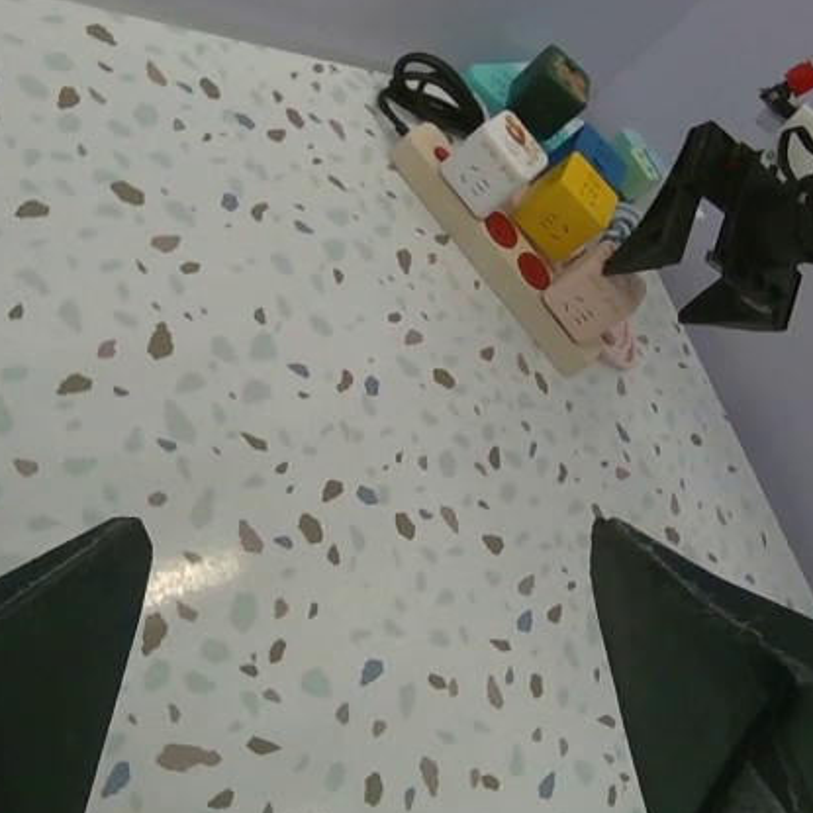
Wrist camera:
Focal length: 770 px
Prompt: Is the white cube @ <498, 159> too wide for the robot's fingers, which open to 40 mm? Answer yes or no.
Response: yes

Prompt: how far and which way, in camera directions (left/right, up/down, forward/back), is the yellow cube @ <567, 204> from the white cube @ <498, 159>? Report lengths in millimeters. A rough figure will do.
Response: 63 mm right, 24 mm down, 43 mm forward

